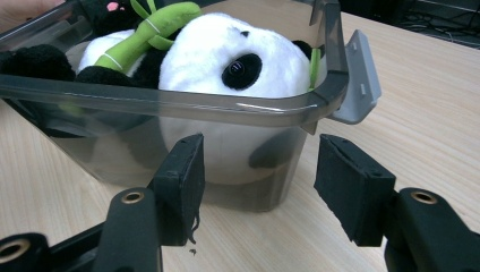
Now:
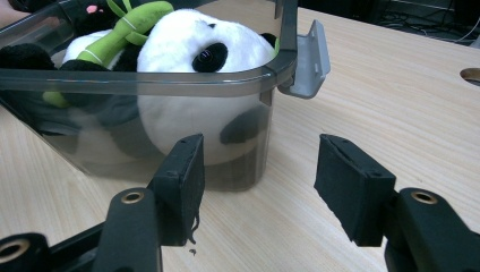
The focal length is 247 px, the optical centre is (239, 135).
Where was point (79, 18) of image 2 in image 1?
[99, 16]
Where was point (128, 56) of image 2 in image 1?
[150, 61]
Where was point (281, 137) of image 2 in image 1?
[306, 152]
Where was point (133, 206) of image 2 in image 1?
on the gripper
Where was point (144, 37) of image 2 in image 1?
[168, 42]
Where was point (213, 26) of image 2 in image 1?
[246, 34]
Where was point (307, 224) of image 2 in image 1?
[335, 255]
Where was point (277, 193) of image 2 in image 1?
[302, 216]
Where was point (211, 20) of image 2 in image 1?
[244, 28]
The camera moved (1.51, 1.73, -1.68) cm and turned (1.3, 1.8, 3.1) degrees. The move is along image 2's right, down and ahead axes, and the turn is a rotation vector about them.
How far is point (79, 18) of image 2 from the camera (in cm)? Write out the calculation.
Match in image 1: (99, 16)
Lens distortion: small
Without the rotation = (99, 16) rotated by (-1.3, -1.8, -3.1) degrees = (84, 29)
Disparity in y = 29 − 18 = 11 px
Pixels from centre = 29 − 135 = -106 px
Depth = (focal length × move down − pixels from centre × move ahead) ÷ disparity = (247 × 1.73 − (-106) × (-1.68)) ÷ 11 = (427.31 − 178.08) ÷ 11 = 249.23 ÷ 11 = 22.7 cm
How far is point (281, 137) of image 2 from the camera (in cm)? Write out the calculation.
Match in image 1: (306, 152)
Lens distortion: small
Without the rotation = (306, 152) rotated by (-1.3, -1.8, -3.1) degrees = (299, 154)
Disparity in x = 299 − 281 = 18 px
Pixels from centre = 299 − 239 = 60 px
Depth = (focal length × move right − pixels from centre × move ahead) ÷ disparity = (247 × 1.51 − 60 × (-1.68)) ÷ 18 = (372.97 − (-100.8)) ÷ 18 = 473.77 ÷ 18 = 26.3 cm
